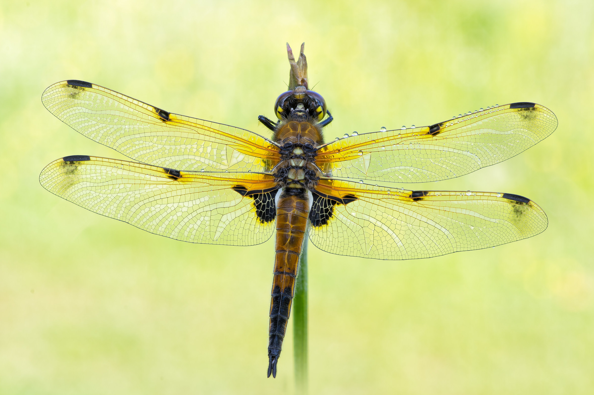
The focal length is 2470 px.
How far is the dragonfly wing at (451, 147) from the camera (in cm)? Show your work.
Endpoints: (317, 166), (556, 119)
True span ~ 3.7 cm
Span in the image = sqrt((556 - 317)**2 + (166 - 119)**2) = 244 px
Depth = focal length * true span / span in the image = 2470 * 3.7 / 244 = 37.5 cm
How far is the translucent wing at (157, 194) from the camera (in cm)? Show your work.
Endpoints: (40, 184), (275, 208)
True span ~ 3.5 cm
Span in the image = sqrt((275 - 40)**2 + (208 - 184)**2) = 236 px
Depth = focal length * true span / span in the image = 2470 * 3.5 / 236 = 36.6 cm
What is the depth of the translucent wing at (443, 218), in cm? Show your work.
Endpoints: (309, 213), (543, 230)
True span ~ 3.5 cm
Span in the image = sqrt((543 - 309)**2 + (230 - 213)**2) = 235 px
Depth = focal length * true span / span in the image = 2470 * 3.5 / 235 = 36.8 cm
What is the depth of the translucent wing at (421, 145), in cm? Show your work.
Endpoints: (323, 172), (556, 125)
True span ~ 3.6 cm
Span in the image = sqrt((556 - 323)**2 + (172 - 125)**2) = 238 px
Depth = focal length * true span / span in the image = 2470 * 3.6 / 238 = 37.4 cm
